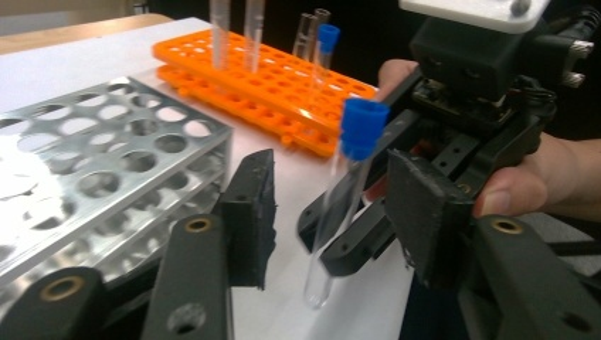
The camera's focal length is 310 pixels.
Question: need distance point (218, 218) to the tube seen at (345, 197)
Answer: roughly 7.4 cm

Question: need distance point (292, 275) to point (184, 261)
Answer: roughly 16.6 cm

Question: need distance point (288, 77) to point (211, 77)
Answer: roughly 8.5 cm

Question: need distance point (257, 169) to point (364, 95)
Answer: roughly 29.0 cm

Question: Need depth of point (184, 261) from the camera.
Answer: roughly 6.2 cm

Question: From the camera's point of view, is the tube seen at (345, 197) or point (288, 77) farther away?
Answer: point (288, 77)

